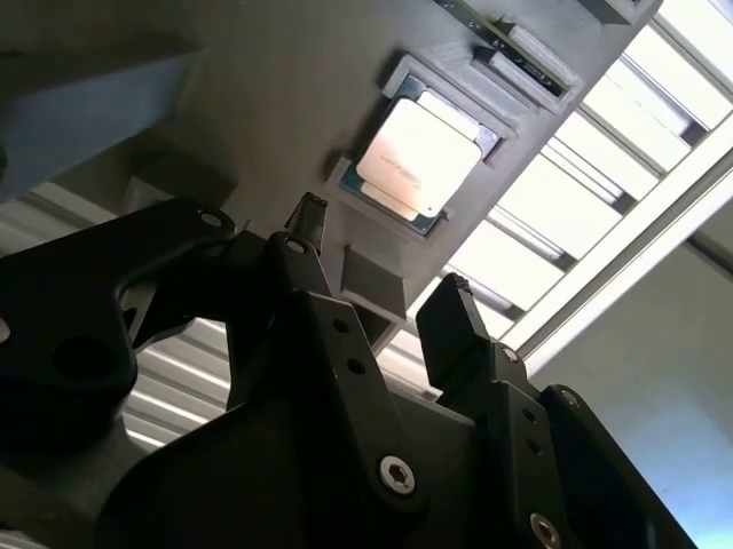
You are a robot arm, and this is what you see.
is point [594, 363] closer than 3000 millimeters to the camera
A. No
B. Yes
-> B. Yes
is point [503, 442] closer than 190 millimeters to the camera
A. No
B. Yes
-> B. Yes
is point [105, 53] closer than 60 millimeters to the camera
A. Yes
B. No
-> B. No
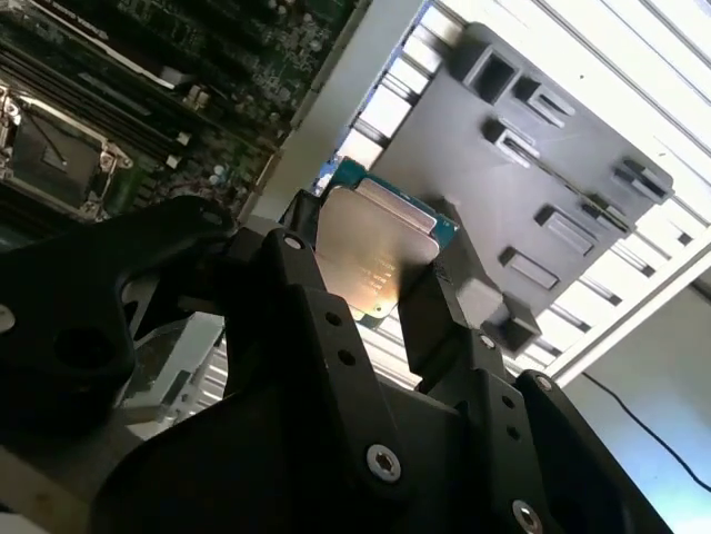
is point [532, 493] closer than 200 millimeters to the camera
A. No
B. Yes
-> B. Yes
is point [77, 90] closer than 200 millimeters to the camera
A. Yes
B. No
-> B. No
is point [342, 95] closer than 400 millimeters to the camera
A. Yes
B. No
-> A. Yes
